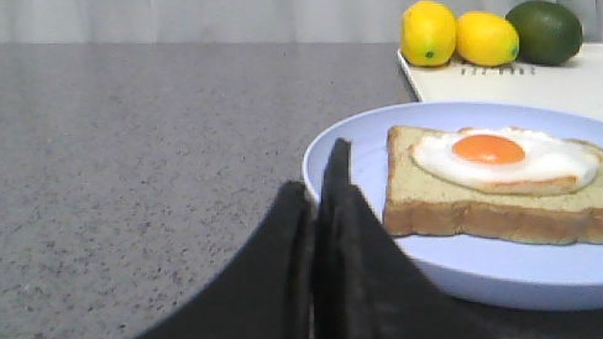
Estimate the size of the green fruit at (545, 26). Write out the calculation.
Actual size ≈ 7.3 cm
Edges: (537, 0), (557, 64)
Apparent size = √((557 − 537)² + (64 − 0)²) = 67 px
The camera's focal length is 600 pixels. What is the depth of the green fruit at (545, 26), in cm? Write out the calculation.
Depth = focal length × actual size / apparent size = 600 × 7.3 / 67 = 65.4 cm
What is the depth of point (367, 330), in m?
0.073
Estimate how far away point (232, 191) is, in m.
0.389
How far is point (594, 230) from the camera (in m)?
0.312
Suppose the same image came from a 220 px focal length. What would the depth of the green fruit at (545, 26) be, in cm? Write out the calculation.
Depth = focal length × actual size / apparent size = 220 × 7.3 / 67 = 24.0 cm
